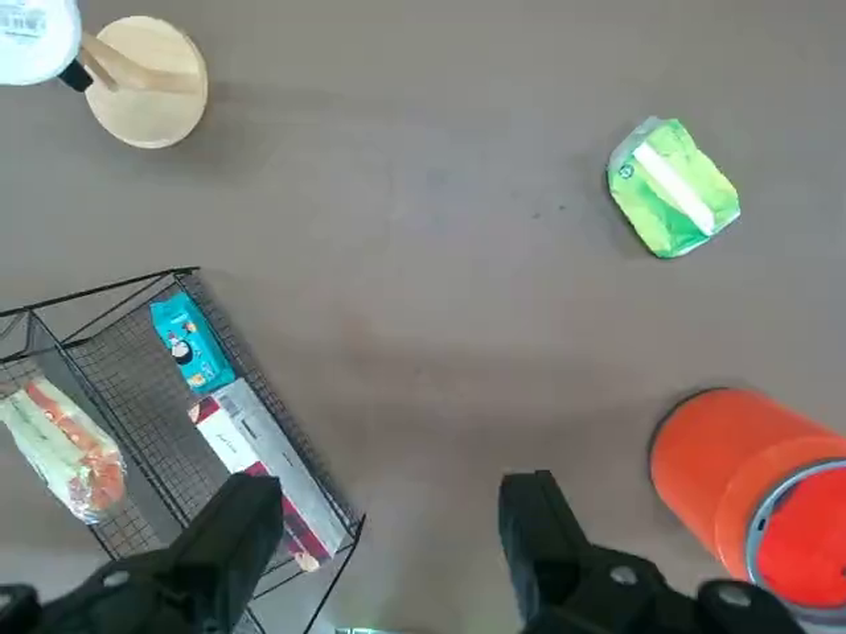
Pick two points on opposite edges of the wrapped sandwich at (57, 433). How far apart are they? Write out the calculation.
Physical size ≈ 15.5 cm
Edge pixels: (21, 386), (116, 510)
Size in pixels = √((116 - 21)² + (510 - 386)²) = 156 px
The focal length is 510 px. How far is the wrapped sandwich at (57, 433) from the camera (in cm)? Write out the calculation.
Depth = focal length × physical size / size in pixels = 510 × 15.5 / 156 = 50.7 cm
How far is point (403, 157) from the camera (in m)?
0.618
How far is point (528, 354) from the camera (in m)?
0.647
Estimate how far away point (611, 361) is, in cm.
64.3
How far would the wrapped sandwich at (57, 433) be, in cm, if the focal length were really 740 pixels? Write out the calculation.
Depth = focal length × physical size / size in pixels = 740 × 15.5 / 156 = 73.5 cm
